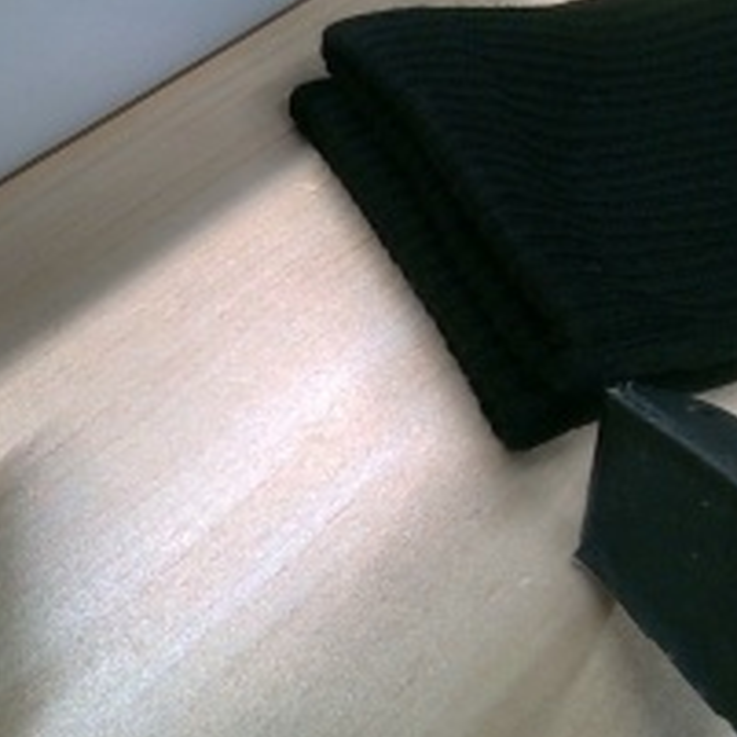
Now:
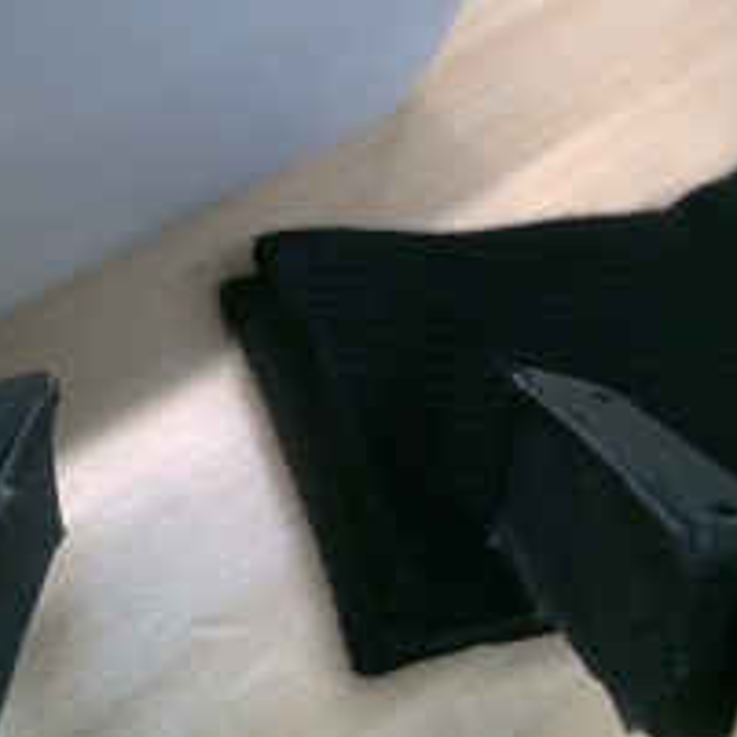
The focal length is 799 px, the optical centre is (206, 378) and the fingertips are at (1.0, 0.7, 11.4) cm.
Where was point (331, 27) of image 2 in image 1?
out of view
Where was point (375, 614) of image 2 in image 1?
[509, 386]
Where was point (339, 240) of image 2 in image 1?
[429, 19]
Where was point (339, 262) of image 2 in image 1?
[430, 40]
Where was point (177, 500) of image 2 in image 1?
[255, 309]
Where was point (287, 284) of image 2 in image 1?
[361, 72]
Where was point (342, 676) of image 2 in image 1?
[487, 450]
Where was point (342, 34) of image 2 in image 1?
out of view
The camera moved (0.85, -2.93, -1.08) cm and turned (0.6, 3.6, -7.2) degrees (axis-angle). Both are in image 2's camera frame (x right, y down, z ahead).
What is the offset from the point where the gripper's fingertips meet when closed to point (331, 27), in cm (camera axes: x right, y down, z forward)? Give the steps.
Same point in image 1: out of view, so can't triangulate
Estimated depth ≈ 12.7 cm
Right of the camera = (x - centre x) * depth / focal length = (331 - 206) * 12.7 / 799 = 2.0 cm
Down from the camera = (y - centre y) * depth / focal length = (27 - 378) * 12.7 / 799 = -5.6 cm
Offset = (right, down, depth) - fingertips = (2.0, -5.6, 12.7) - (1.0, 0.7, 11.4) = (1.0, -6.3, 1.3) cm
Between the fingers? no
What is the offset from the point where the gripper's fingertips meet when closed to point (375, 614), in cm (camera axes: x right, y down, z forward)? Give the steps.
Same point in image 1: (509, 386)
Lens distortion: small
Without the rotation = (509, 386) rotated by (-0.6, -3.6, 7.2) degrees = (449, 428)
Parallax in y = 428 - 614 = -186 px
Pixels from centre = 428 - 378 = 50 px
Depth = (focal length * move down - pixels from centre * move ahead) / parallax = (799 * (-2.93) - 50 * (-1.08)) / (-186) = (-2341.07 - (-54)) / (-186) = -2287.07 / (-186) = 12.3 cm
Right of the camera = (x - centre x) * depth / focal length = (375 - 206) * 12.3 / 799 = 2.6 cm
Down from the camera = (y - centre y) * depth / focal length = (614 - 378) * 12.3 / 799 = 3.6 cm
Offset = (right, down, depth) - fingertips = (2.6, 3.6, 12.3) - (1.0, 0.7, 11.4) = (1.6, 2.9, 0.9) cm
Between the fingers? no
